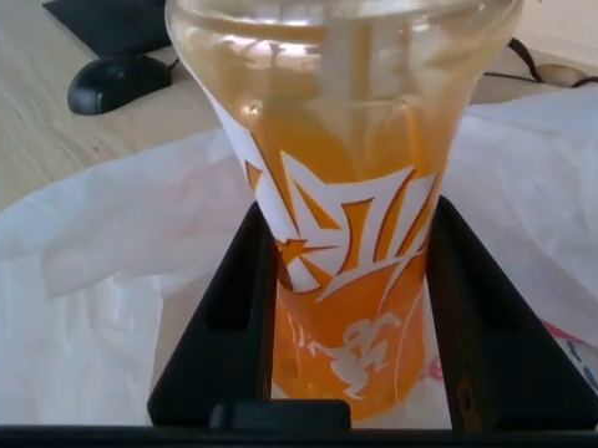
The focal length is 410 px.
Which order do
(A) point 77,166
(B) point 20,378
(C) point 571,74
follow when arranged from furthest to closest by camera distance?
(C) point 571,74 → (A) point 77,166 → (B) point 20,378

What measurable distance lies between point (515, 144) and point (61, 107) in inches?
12.32

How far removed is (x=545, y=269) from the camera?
0.584 ft

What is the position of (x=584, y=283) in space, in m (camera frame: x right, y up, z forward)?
(0.125, -0.026, 0.169)

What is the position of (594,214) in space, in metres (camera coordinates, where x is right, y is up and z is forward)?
(0.128, 0.004, 0.167)

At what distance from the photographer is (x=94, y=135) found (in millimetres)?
284

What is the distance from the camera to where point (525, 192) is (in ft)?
0.60

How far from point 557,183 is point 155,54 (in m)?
0.35

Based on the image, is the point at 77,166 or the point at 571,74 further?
the point at 571,74

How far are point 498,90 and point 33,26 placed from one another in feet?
1.50

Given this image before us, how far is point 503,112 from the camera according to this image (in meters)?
0.19

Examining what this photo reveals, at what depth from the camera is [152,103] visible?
0.31m

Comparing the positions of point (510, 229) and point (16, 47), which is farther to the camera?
point (16, 47)

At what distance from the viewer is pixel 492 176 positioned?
193mm

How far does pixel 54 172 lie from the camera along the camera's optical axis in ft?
0.84

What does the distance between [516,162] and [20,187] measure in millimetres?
277

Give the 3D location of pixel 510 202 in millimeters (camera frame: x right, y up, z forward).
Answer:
(101, 10, 188)

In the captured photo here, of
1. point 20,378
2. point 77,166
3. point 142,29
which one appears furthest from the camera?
point 142,29

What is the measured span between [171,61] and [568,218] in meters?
0.33

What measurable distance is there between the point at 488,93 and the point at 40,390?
330 mm

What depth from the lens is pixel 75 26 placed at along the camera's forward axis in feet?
1.35

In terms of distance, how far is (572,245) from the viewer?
17.3 cm

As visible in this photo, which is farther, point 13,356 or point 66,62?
point 66,62
